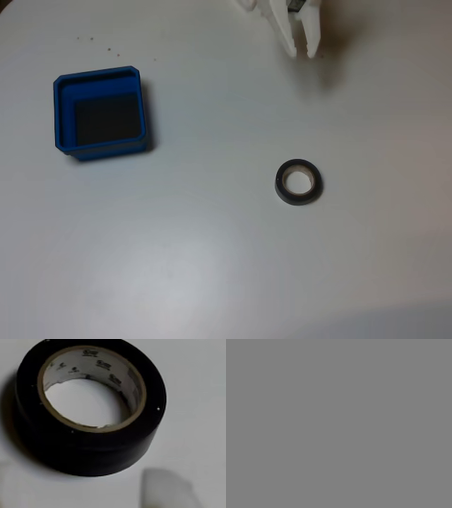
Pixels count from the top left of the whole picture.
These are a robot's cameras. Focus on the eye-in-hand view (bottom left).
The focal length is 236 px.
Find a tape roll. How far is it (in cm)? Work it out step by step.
Location: (87, 438)
Edge pixels: (18, 370), (153, 435)
Size in pixels = √((153 − 18)² + (435 − 370)²) = 150 px
Physical size ≈ 14.7 cm
Depth = focal length × physical size ÷ size in pixels = 236 × 14.7 ÷ 150 = 23.1 cm
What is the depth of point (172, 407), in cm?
29.2
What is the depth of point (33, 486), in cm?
23.8
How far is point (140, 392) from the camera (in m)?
0.243
